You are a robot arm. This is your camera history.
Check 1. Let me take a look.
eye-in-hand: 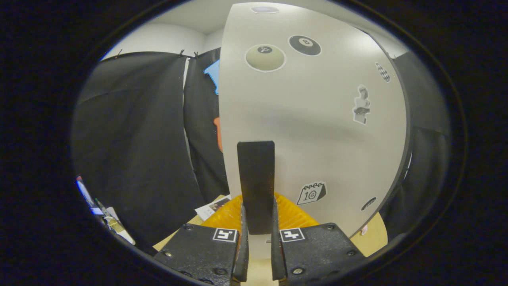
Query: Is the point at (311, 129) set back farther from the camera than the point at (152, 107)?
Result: no
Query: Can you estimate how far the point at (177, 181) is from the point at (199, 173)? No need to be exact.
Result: approx. 24 cm
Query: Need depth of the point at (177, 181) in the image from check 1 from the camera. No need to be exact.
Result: approx. 92 cm
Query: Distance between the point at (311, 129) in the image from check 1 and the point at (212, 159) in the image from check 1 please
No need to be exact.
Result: approx. 100 cm
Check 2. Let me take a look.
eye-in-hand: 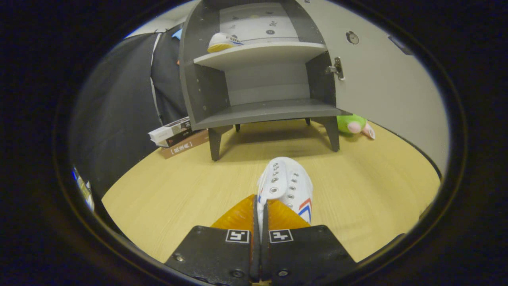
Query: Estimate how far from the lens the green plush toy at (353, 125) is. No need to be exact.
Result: approx. 31 cm
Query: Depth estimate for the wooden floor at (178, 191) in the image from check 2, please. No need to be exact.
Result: approx. 25 cm
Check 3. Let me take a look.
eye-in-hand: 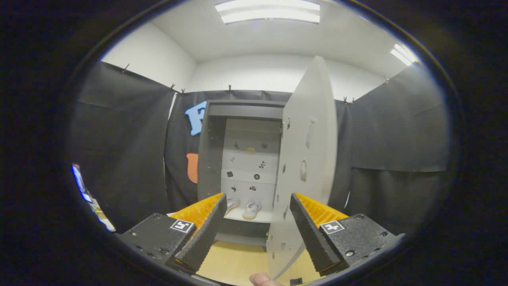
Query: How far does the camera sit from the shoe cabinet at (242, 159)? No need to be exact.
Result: approx. 78 cm
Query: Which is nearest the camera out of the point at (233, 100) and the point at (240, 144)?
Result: the point at (233, 100)
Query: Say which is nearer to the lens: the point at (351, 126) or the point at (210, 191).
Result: the point at (210, 191)
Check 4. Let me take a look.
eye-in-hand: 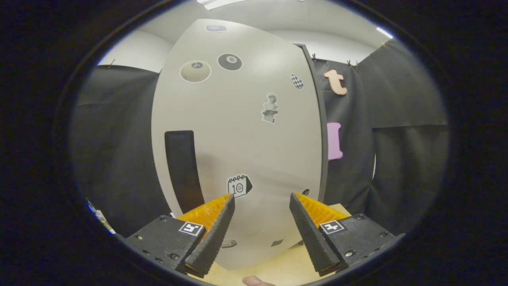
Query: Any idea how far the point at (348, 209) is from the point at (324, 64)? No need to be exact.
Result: approx. 145 cm
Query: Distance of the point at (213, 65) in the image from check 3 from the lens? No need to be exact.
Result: approx. 147 cm
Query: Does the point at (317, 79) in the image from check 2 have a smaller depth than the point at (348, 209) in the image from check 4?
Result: yes
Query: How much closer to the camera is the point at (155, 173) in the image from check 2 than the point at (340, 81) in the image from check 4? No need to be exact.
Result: 41 cm
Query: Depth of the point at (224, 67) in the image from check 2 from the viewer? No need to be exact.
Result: approx. 38 cm
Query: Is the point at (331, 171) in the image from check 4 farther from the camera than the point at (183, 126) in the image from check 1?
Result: no
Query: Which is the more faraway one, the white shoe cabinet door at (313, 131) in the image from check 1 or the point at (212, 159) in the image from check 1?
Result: the point at (212, 159) in the image from check 1
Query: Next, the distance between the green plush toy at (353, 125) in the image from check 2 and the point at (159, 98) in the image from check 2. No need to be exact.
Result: approx. 119 cm
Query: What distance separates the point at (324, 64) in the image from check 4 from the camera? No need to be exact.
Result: approx. 74 cm
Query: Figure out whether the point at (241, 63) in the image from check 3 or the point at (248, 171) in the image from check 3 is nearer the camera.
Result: the point at (248, 171) in the image from check 3
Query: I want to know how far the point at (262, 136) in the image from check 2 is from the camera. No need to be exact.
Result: approx. 48 cm
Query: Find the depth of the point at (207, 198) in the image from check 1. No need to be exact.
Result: approx. 115 cm
